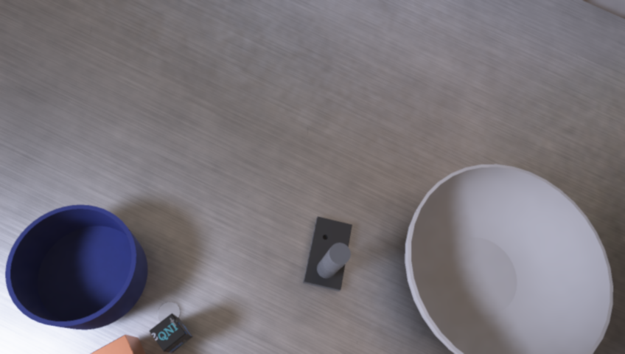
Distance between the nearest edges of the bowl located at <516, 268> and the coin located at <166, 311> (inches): 8
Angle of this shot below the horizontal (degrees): 67
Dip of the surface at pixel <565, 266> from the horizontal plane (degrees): 52
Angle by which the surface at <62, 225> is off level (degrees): 89
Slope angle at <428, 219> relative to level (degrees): 48
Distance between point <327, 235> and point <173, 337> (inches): 7
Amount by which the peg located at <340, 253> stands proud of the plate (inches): 3
